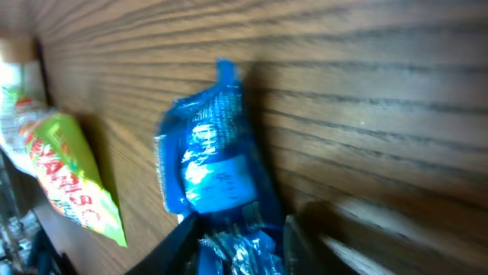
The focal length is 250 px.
### Were the wrist camera rolled upside down about its lens axis, would the gold cap @ column 17, row 43 show up to the left or right of the Oreo packet @ column 214, row 176?
right

### If the picture were mirrored top-to-bottom, would the Oreo packet @ column 214, row 176 then sit nearer the top edge than the gold cap @ column 17, row 43?
yes

### Would moving the gripper rightward in the image take it from the Oreo packet @ column 214, row 176 toward the gold cap @ column 17, row 43?
no

